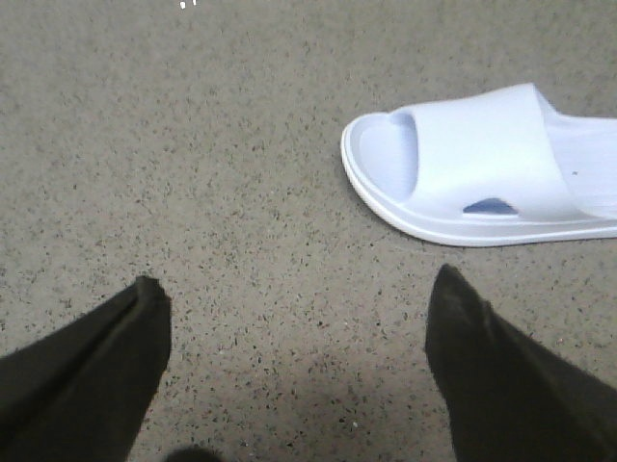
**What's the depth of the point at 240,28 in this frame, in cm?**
43.6

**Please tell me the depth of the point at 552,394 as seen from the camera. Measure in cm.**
7.2

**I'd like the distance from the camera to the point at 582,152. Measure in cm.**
32.4

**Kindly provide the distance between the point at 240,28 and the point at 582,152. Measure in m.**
0.301

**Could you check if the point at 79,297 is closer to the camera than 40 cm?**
yes

